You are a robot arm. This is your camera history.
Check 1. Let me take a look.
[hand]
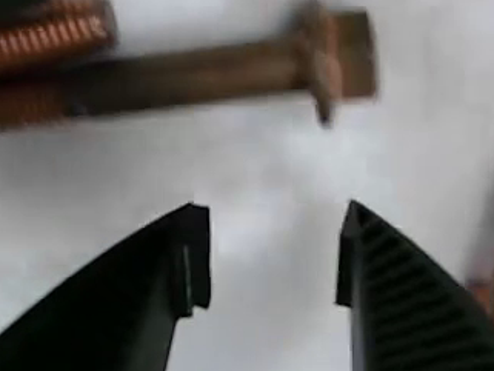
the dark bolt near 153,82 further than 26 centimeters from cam no
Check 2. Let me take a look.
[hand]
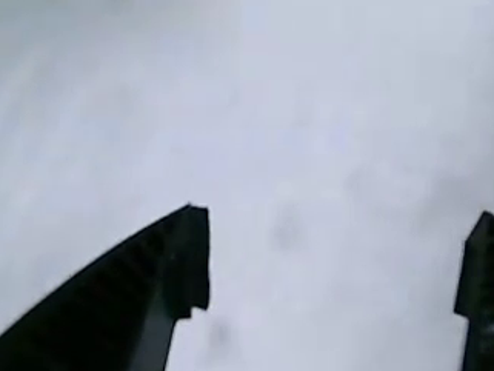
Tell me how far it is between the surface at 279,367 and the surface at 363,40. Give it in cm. Somewhere around 10.1 centimeters.
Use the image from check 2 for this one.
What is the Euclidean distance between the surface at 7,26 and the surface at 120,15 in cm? I'd say 3.3 centimeters.
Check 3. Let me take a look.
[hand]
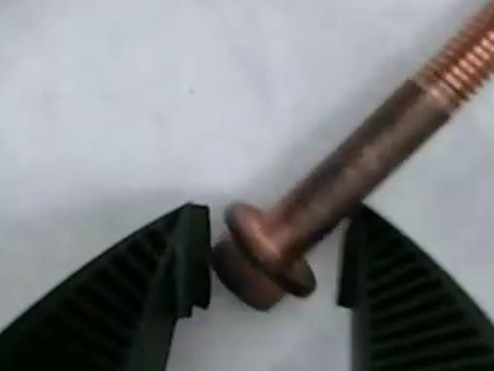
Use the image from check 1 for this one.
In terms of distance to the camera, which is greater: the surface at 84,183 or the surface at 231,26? The surface at 84,183, it's more distant.
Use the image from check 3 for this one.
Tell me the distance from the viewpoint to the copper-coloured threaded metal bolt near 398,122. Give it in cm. Looks like 12.0 centimeters.
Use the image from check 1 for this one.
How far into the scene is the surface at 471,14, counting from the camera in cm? Close to 11.2 centimeters.
